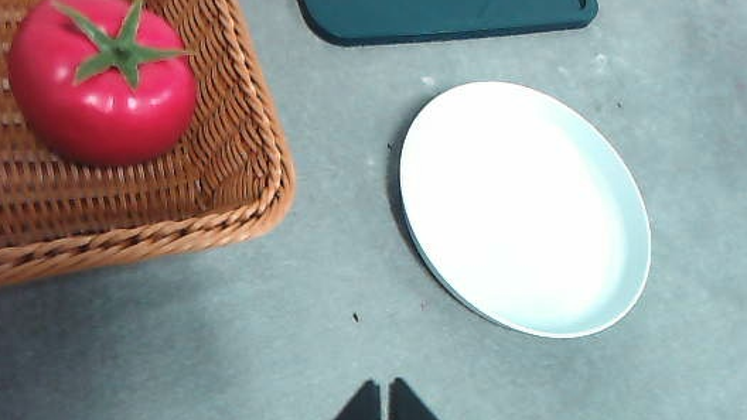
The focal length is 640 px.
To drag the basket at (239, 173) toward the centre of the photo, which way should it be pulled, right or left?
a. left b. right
b
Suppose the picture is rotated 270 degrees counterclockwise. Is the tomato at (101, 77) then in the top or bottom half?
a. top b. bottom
a
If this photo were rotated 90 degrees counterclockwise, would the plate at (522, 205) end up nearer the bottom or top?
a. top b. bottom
a
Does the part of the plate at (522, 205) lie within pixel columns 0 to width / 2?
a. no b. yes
a
